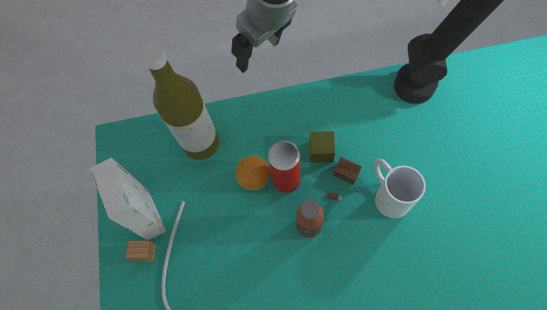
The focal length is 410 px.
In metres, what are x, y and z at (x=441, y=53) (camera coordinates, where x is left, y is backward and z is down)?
(-0.294, -0.723, -0.177)

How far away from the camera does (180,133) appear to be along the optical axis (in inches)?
28.42

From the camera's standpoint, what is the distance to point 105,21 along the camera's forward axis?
178.3 cm

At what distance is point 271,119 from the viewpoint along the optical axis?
86.1cm

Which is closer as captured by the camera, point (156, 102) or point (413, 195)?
point (156, 102)

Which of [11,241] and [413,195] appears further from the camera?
[11,241]

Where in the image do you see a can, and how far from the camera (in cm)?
(284,166), 67.6 cm

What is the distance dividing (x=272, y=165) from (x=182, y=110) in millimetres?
170

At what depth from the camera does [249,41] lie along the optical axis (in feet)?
2.09

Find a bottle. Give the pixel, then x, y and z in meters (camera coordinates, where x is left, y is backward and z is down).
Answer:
[181,106], at (0.146, -0.655, -0.076)

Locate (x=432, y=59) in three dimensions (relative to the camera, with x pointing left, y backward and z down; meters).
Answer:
(-0.285, -0.741, -0.172)

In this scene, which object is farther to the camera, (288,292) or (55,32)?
(55,32)

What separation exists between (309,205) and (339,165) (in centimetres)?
15.4

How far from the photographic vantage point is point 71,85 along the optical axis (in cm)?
166.7

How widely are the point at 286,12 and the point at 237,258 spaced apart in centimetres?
43.5

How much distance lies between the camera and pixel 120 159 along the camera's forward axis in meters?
0.85

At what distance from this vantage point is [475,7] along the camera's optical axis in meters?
0.63

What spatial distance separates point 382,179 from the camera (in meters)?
0.77

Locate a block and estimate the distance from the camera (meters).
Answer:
[140, 250], 0.734 meters

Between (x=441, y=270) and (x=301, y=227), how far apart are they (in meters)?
0.26
